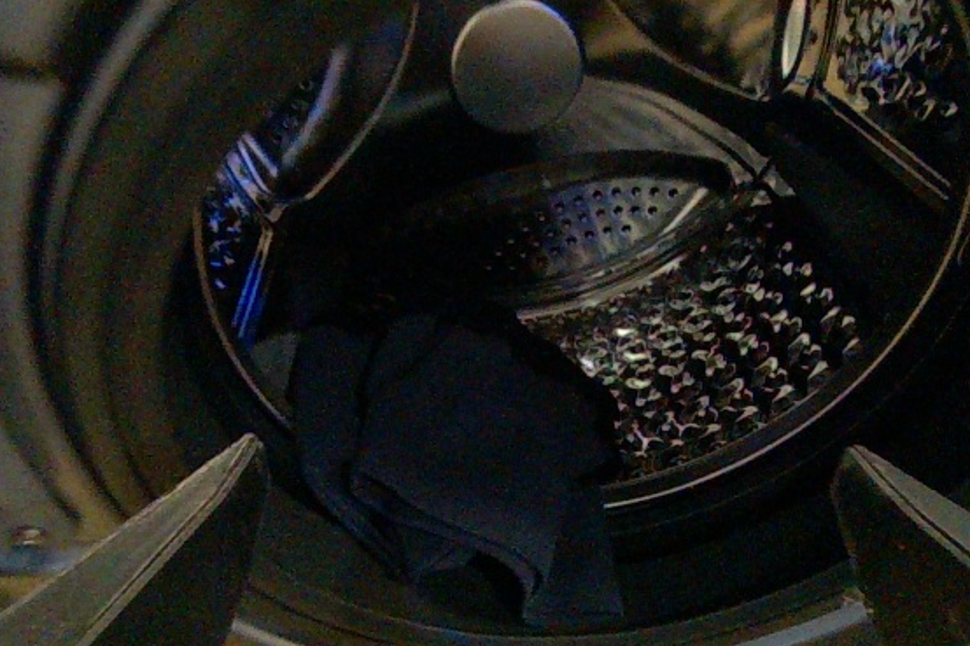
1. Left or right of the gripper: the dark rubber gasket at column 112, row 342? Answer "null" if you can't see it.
Left
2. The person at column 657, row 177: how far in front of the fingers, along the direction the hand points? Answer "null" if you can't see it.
null
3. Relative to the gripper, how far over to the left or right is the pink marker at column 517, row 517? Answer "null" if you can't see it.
null
